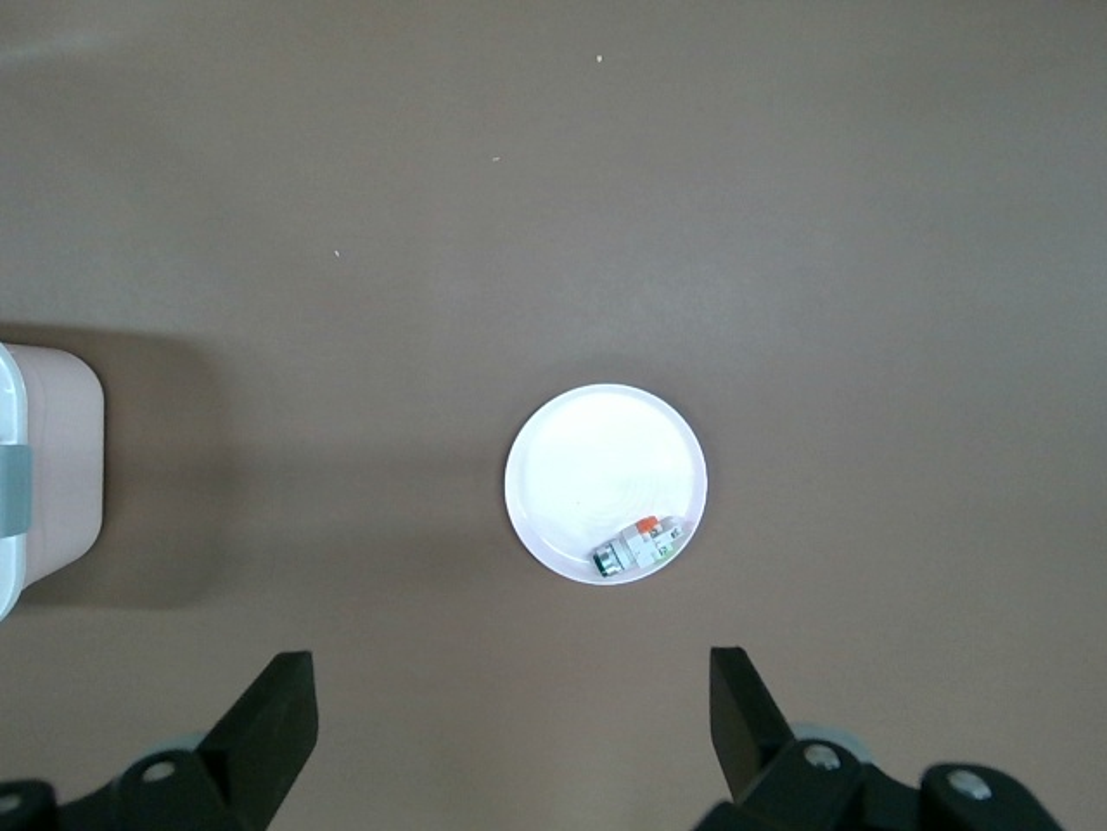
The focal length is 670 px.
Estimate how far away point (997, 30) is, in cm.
59.9
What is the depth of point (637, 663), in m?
0.638
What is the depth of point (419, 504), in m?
0.625
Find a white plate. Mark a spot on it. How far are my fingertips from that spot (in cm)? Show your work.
Where the fingertips would meet: pixel (513, 662), depth: about 16.4 cm
White plate: pixel (606, 457), depth: about 62.1 cm
Forward = object depth - fingertip depth = 62.1 - 16.4 = 45.7 cm
Right of the fingertips: about 5.6 cm
Down from the fingertips: about -2.3 cm
Distance = sqrt(forward^2 + right^2 + down^2) = sqrt(45.7^2 + 5.6^2 + (-2.3)^2) = 46.1 cm
